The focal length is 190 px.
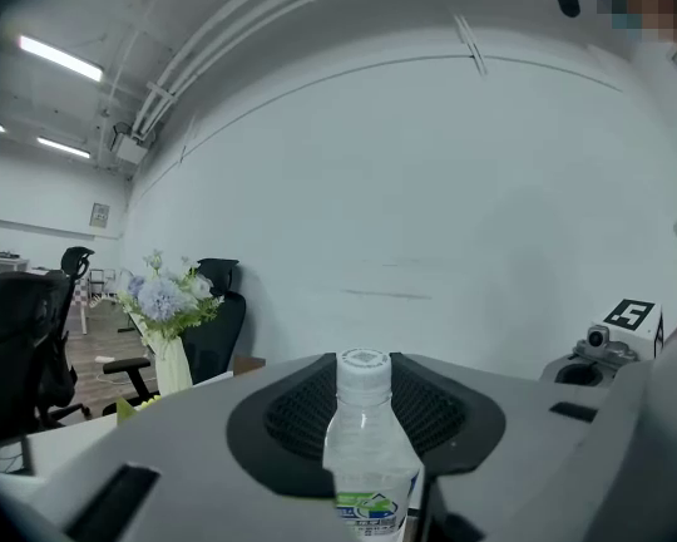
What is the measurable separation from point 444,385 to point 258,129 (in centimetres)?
138.3

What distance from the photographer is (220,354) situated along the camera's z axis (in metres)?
0.72

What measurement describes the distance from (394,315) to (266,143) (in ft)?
3.56

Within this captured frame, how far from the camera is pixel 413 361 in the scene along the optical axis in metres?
0.09

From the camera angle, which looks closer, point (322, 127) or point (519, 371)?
point (519, 371)

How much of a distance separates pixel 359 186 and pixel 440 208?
12.02 inches

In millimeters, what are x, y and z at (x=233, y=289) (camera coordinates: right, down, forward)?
(-548, 98, 943)

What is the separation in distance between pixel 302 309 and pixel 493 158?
89.3 cm

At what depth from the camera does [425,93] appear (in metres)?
0.55

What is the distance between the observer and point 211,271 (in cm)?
86.2

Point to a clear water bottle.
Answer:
(367,451)

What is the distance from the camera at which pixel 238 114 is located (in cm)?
110.5

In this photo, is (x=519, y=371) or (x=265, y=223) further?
(x=265, y=223)

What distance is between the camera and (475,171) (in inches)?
18.86

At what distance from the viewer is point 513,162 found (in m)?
0.42

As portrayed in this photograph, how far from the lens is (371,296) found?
24.55 inches

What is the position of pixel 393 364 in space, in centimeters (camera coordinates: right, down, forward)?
(2.9, 5.2, 9.6)

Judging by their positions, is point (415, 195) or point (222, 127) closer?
point (415, 195)
